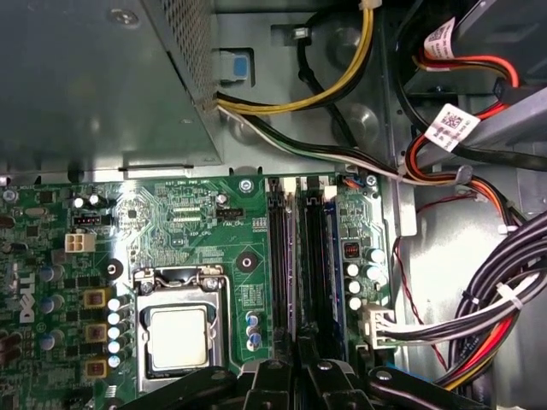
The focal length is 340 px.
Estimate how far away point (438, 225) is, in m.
0.215
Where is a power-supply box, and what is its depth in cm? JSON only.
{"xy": [93, 86], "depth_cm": 9.7}
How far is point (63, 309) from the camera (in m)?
0.185
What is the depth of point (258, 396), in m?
0.085
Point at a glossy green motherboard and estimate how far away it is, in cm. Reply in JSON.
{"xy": [197, 223], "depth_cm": 19.3}
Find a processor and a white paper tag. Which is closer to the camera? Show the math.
Processor: at (177, 337), depth: about 18.1 cm
White paper tag: at (449, 126), depth: about 12.8 cm
Depths: 12.8 < 18.1
Closer: white paper tag
